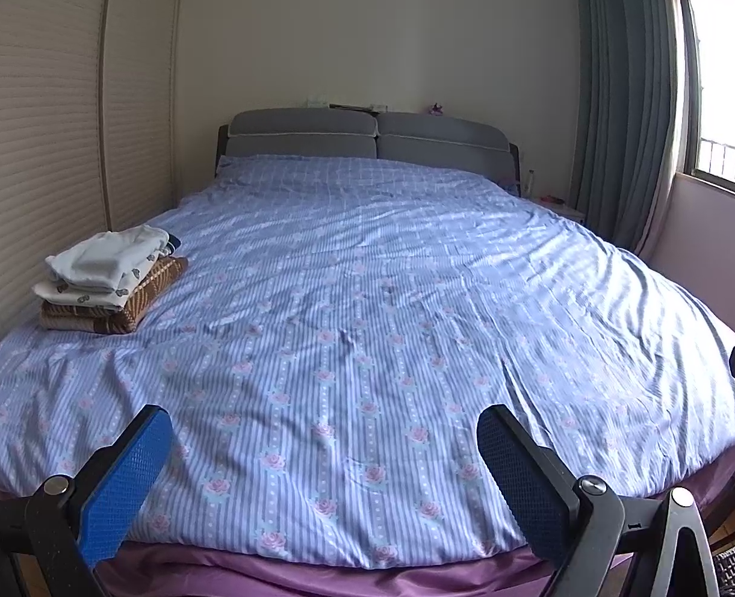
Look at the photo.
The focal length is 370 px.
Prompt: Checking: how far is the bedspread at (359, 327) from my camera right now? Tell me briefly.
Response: About 56.0cm.

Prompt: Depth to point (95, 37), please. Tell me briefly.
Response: Roughly 104.3cm from the viewpoint.

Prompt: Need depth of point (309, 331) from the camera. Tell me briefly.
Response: About 53.6cm.

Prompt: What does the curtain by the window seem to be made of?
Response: Fabric

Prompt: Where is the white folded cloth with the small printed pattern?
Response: It is on top of a brown folded item on the left side of the bed.

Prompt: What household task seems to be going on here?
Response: Making the bed or tidying folded laundry

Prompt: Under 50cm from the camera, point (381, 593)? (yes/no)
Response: Yes

